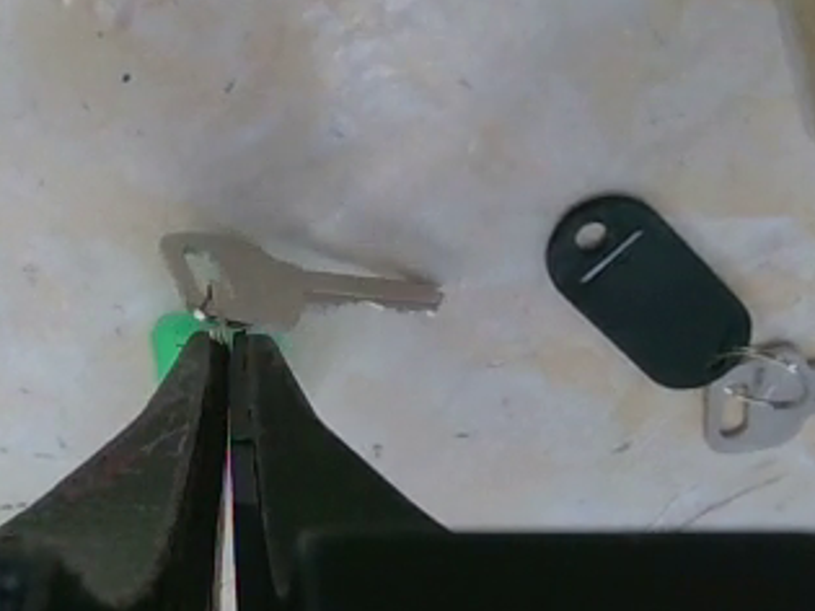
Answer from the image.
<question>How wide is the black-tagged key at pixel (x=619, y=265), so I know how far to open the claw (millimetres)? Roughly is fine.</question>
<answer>22 mm</answer>
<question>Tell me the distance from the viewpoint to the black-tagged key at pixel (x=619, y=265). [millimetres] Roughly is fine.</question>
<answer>184 mm</answer>
